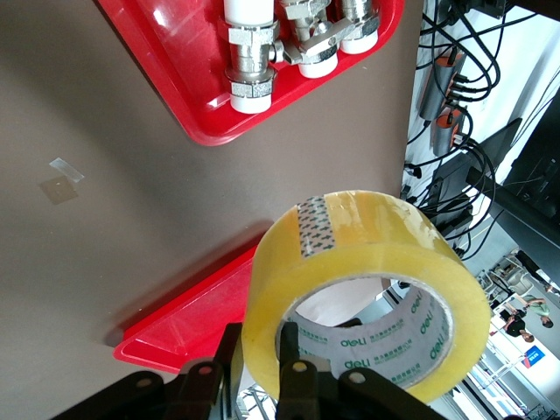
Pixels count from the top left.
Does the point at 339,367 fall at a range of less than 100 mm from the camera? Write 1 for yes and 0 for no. 0
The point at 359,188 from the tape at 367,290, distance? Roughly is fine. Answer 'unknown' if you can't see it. ~521 mm
